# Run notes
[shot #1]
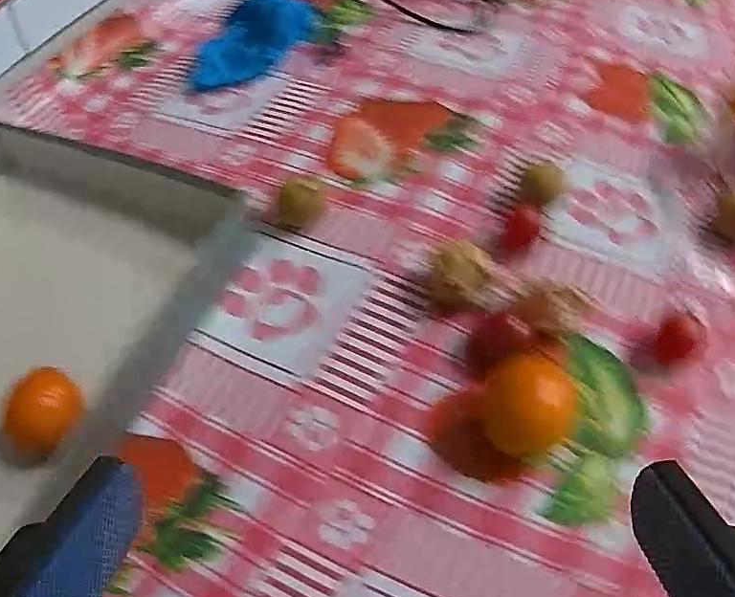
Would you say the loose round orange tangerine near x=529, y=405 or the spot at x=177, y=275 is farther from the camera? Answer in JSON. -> {"estimate": "spot at x=177, y=275"}
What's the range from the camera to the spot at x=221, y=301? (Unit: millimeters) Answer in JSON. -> {"estimate_mm": 262}
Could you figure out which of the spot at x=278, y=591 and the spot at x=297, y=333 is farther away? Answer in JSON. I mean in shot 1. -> {"estimate": "spot at x=297, y=333"}
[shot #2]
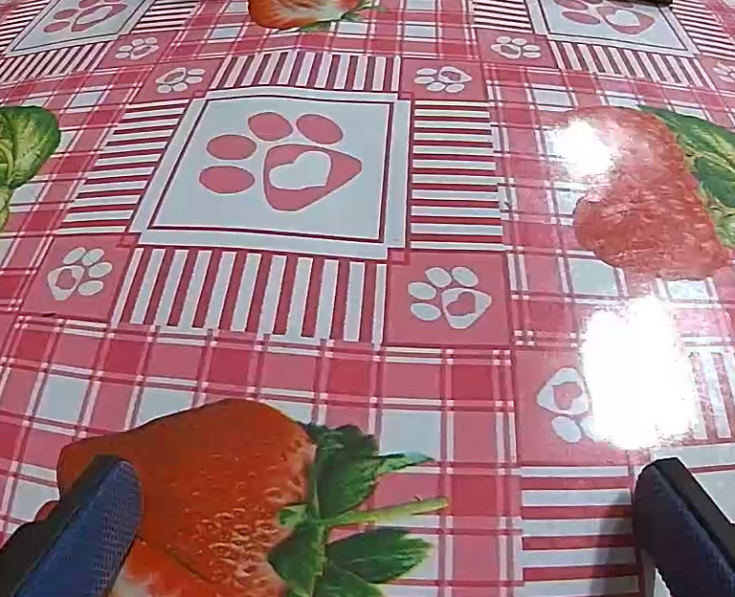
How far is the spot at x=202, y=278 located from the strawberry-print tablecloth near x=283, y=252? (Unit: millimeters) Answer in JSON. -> {"estimate_mm": 22}
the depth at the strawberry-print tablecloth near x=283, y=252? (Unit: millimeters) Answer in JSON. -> {"estimate_mm": 150}
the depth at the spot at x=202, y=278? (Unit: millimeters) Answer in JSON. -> {"estimate_mm": 145}
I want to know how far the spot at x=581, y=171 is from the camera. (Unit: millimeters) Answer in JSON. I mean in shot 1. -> {"estimate_mm": 302}
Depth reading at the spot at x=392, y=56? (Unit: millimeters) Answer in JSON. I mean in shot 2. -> {"estimate_mm": 206}
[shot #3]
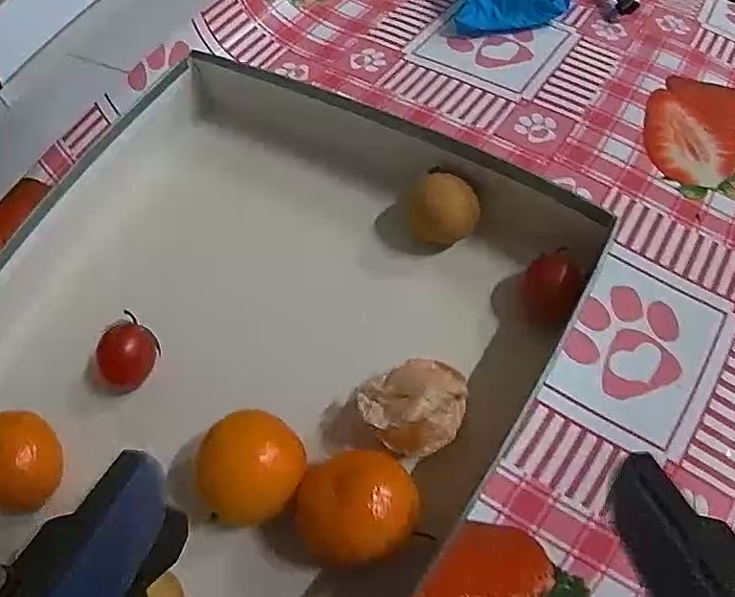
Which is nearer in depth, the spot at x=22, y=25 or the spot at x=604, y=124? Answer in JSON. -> {"estimate": "spot at x=604, y=124"}
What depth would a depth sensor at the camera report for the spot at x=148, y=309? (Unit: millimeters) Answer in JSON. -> {"estimate_mm": 232}
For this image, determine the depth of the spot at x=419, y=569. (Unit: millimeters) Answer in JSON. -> {"estimate_mm": 170}
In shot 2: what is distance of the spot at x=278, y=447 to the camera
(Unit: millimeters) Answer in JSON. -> {"estimate_mm": 119}
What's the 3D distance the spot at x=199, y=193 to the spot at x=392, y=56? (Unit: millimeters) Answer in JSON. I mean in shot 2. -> {"estimate_mm": 93}
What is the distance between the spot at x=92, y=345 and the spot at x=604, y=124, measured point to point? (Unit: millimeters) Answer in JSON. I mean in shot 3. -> {"estimate_mm": 246}
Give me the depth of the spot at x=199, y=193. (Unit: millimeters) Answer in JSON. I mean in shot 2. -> {"estimate_mm": 164}
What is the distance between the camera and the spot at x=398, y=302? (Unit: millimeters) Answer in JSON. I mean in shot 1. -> {"estimate_mm": 256}
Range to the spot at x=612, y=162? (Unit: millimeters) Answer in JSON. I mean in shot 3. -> {"estimate_mm": 238}
